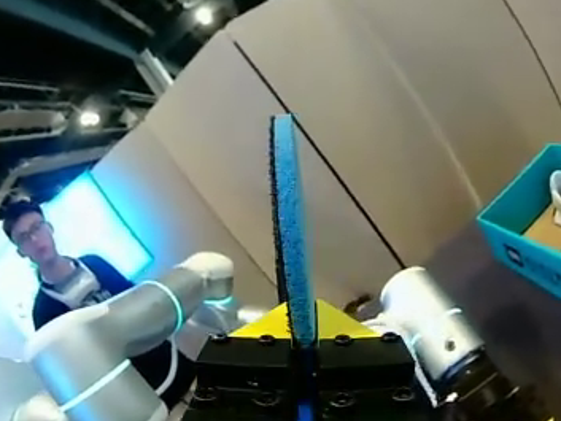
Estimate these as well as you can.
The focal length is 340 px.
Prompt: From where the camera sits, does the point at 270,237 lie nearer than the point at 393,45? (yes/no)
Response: No.

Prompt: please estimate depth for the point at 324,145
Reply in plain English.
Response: Looking through the camera, the point at 324,145 is about 161 cm away.

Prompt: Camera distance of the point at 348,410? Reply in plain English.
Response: Looking through the camera, the point at 348,410 is about 7 cm away.

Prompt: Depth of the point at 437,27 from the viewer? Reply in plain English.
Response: The scene depth at the point at 437,27 is 147 cm.

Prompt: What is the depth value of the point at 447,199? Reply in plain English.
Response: From the lens, the point at 447,199 is about 179 cm away.

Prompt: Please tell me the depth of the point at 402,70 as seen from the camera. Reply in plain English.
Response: The range from the camera to the point at 402,70 is 164 cm.

